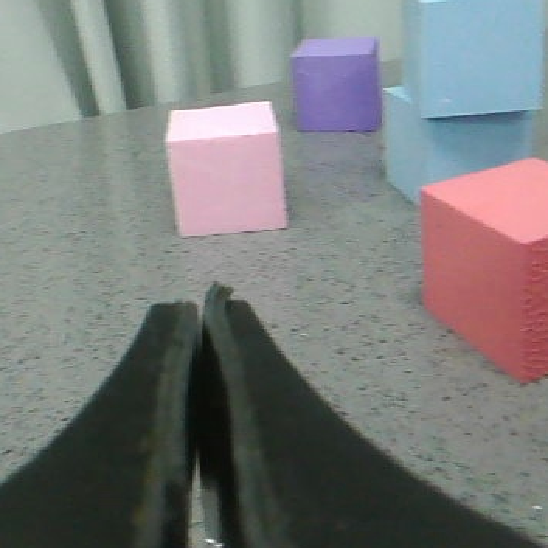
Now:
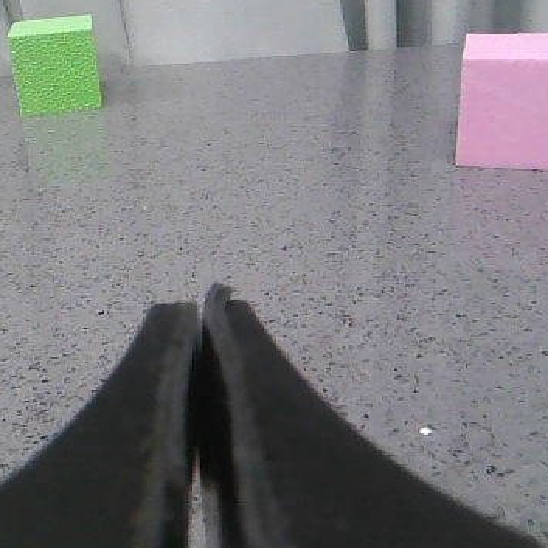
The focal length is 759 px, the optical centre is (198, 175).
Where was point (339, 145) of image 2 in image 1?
[73, 229]
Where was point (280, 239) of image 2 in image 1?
[16, 351]
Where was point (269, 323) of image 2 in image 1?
[6, 456]
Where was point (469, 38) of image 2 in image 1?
[174, 115]
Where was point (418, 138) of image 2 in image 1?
[146, 211]
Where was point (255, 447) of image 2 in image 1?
on the gripper
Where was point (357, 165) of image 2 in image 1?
[91, 250]
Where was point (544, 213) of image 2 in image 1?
[255, 277]
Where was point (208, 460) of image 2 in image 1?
on the gripper
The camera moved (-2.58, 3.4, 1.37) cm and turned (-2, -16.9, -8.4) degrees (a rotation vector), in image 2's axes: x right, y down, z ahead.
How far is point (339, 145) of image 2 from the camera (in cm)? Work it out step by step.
In image 1: (73, 229)
Lens distortion: small
With the camera's turn undone = (73, 229) rotated by (2, 16.9, 8.4) degrees = (293, 200)
Parallax in y = 200 − 145 = 55 px
Pixels from centre = 200 − 175 = 25 px
Depth = (focal length × move down − pixels from centre × move ahead) ÷ parallax = (759 × 3.4 − 25 × 1.37) ÷ 55 = (2580.6 − 34.25) ÷ 55 = 2546.35 ÷ 55 = 46.3 cm
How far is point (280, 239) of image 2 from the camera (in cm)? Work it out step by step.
In image 1: (16, 351)
Lens distortion: small
With the camera's turn undone = (16, 351) rotated by (2, 16.9, 8.4) degrees = (222, 307)
Parallax in y = 307 − 239 = 68 px
Pixels from centre = 307 − 175 = 132 px
Depth = (focal length × move down − pixels from centre × move ahead) ÷ parallax = (759 × 3.4 − 132 × 1.37) ÷ 68 = (2580.6 − 180.84) ÷ 68 = 2399.76 ÷ 68 = 35.3 cm
